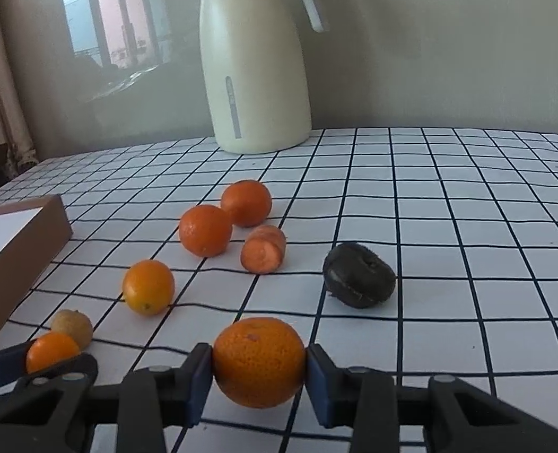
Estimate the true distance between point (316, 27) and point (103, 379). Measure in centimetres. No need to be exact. 43 cm
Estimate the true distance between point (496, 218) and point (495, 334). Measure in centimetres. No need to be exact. 14 cm
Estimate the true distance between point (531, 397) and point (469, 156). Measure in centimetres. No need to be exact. 34 cm
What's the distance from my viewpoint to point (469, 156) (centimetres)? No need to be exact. 42 cm
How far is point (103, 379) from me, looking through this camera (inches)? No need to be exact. 8 in
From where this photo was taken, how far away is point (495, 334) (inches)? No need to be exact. 7 in
